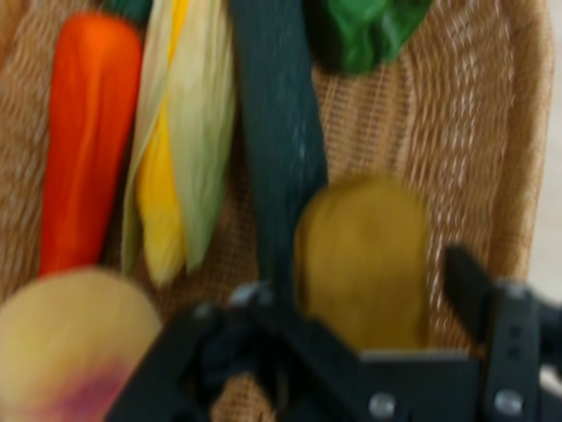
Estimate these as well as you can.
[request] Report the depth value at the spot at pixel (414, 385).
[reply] 109mm
